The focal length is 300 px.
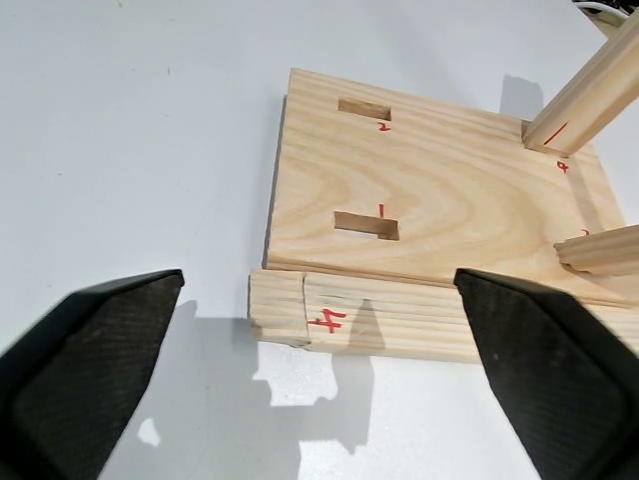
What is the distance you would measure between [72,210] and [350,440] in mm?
179

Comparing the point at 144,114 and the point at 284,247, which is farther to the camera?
the point at 144,114

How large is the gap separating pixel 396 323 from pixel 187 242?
4.55 inches

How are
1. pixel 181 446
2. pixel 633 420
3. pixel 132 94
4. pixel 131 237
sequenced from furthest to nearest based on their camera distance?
pixel 132 94 > pixel 131 237 > pixel 181 446 > pixel 633 420

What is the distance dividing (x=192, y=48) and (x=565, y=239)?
28.2cm

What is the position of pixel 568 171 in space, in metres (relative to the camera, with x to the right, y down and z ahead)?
(0.172, -0.059, 0.209)

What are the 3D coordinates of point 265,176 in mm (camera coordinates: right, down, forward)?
(-34, -50, 187)

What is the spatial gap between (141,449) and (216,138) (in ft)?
0.550

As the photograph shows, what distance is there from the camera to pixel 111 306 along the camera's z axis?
64mm

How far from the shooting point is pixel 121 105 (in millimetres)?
189

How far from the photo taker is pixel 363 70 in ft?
0.807

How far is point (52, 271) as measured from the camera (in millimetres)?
143

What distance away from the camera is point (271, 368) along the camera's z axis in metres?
0.143

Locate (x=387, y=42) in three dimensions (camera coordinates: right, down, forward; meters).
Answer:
(0.061, -0.191, 0.269)

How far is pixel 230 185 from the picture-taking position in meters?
0.180

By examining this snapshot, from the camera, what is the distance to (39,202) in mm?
155

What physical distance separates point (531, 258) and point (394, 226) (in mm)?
81

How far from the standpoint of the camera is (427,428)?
5.73 inches

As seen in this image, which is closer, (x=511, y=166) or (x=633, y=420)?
(x=633, y=420)

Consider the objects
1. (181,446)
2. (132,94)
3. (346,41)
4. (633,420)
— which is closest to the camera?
(633,420)

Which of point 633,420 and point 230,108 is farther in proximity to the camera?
point 230,108

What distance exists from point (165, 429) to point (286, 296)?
7.4 centimetres

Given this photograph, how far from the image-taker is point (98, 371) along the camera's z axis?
0.201ft
